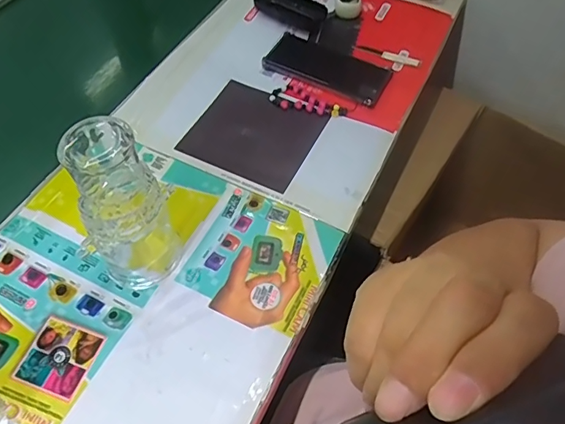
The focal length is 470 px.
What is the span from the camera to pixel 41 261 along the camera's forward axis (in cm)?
47.9

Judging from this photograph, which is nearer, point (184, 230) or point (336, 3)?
point (184, 230)

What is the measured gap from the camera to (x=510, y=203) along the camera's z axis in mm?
911

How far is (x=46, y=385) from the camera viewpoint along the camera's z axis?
414 millimetres

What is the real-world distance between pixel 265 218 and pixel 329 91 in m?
0.214

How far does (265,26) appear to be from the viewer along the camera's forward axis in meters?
0.695

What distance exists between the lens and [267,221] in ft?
1.692

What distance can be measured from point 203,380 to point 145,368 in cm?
5.4

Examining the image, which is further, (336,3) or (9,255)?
(336,3)

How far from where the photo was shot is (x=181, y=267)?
0.483 metres

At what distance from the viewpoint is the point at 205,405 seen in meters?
0.408

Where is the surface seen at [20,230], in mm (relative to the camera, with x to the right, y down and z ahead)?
(-276, 19, 498)

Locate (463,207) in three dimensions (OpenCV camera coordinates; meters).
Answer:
(0.369, -0.009, 0.962)

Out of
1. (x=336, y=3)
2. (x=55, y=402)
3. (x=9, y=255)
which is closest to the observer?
(x=55, y=402)

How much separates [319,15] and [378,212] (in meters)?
0.297

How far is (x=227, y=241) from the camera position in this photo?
50.0cm

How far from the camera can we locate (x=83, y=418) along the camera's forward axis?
15.55 inches

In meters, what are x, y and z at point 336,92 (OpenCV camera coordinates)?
(0.071, -0.158, 0.625)

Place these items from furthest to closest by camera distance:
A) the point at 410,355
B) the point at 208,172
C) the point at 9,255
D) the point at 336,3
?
1. the point at 336,3
2. the point at 208,172
3. the point at 9,255
4. the point at 410,355

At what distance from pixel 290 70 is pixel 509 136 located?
398 millimetres

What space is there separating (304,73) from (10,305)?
44.4 cm

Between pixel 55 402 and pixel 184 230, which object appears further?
pixel 184 230

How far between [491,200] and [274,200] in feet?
1.869
